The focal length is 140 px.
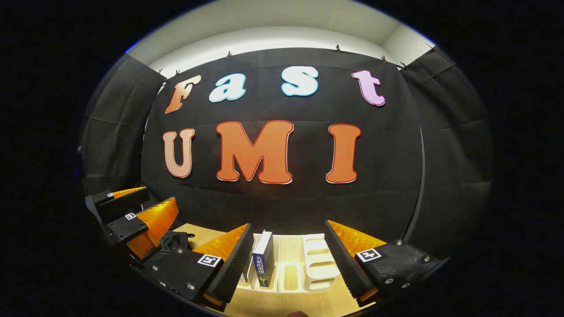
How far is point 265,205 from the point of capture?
65.1 cm

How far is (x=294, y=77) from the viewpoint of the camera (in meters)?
0.591

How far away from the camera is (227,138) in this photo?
60.9 centimetres

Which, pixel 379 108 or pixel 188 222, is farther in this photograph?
pixel 188 222

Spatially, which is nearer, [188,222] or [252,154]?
[252,154]

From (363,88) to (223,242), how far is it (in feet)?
2.829

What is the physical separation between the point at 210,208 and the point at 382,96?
1217 mm

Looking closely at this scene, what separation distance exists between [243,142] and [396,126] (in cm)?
81.7

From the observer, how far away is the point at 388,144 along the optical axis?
1.906ft

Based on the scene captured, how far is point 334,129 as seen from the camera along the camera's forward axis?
58.1cm

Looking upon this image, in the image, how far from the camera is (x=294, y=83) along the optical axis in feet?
1.942

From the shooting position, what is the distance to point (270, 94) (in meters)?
0.598

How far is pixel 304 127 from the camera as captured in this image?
591mm

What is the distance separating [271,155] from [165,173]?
27.77 inches

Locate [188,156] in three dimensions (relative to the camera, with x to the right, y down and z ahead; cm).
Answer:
(-50.4, -3.5, 63.6)

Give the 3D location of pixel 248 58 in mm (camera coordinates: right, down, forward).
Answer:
(-205, -700, 598)

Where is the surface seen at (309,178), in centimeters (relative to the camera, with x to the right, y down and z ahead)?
(11.7, 8.2, 61.5)

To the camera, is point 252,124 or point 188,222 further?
point 188,222

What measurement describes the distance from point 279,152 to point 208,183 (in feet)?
1.353

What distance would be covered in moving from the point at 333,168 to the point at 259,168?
1.084ft

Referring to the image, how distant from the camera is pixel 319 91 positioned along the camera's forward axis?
1.907 ft
